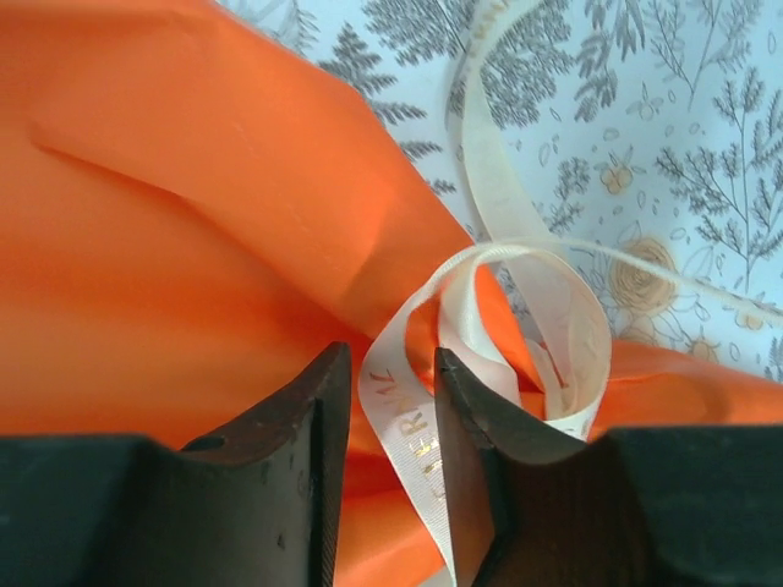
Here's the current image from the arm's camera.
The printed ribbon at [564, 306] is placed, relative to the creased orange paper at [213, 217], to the right in this shot.
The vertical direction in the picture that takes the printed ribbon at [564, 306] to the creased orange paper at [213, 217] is up.
